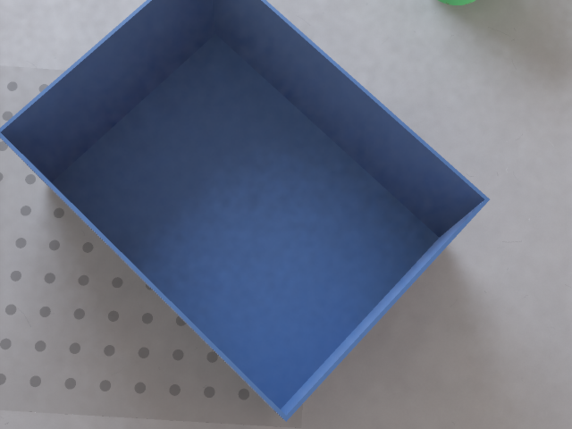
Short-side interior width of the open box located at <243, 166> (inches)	8
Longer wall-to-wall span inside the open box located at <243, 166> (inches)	11
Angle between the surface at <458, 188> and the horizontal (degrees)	90
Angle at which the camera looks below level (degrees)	76
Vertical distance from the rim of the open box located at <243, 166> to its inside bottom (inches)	5
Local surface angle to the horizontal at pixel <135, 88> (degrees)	90
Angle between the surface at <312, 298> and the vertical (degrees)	90
